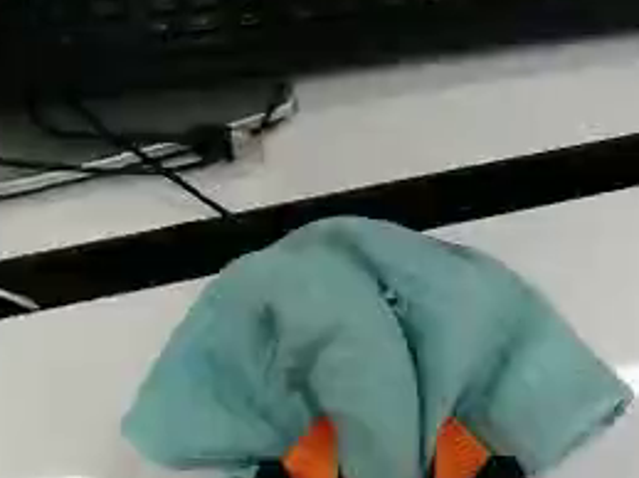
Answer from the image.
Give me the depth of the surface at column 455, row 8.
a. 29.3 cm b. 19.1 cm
a
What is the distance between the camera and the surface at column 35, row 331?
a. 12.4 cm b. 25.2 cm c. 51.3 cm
b
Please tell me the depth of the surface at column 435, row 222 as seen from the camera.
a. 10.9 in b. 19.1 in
a
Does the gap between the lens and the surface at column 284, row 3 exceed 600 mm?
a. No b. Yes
a
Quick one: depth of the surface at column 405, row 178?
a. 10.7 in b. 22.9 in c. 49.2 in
a
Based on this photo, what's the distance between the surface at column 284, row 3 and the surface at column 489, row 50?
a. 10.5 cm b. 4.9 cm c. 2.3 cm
a
